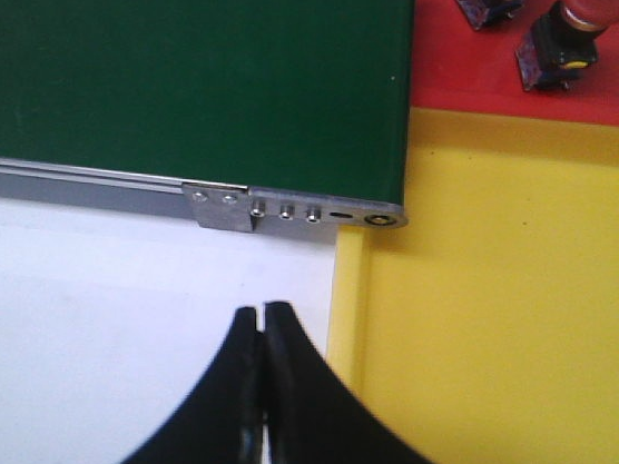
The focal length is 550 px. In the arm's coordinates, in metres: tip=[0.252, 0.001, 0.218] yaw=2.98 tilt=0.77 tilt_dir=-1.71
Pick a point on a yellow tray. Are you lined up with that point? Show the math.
Yellow tray: pixel (474, 323)
Spot straight below the gripper: (280, 402)
Offset right in the picture ≈ 0.111 m
Offset up in the picture ≈ 0.040 m
Picture right, in the arm's axes = (cos(yaw), sin(yaw)) = (cos(2.98), sin(2.98)) = (-0.987, 0.161)
Picture up, in the arm's axes = (-sin(yaw), cos(yaw)) = (-0.161, -0.987)
Move = offset right × picture right + offset up × picture up = 0.111 × (-0.987, 0.161) + 0.040 × (-0.161, -0.987) = (-0.116, -0.022) m
Target = tip + move = (0.252, 0.001) + (-0.116, -0.022) = (0.136, -0.021) m
Length of the move = √((-0.116)² + (-0.022)²) = 0.118 m
Lined up (within 0.02 m)? 0.118 ≥ 0.02, so no
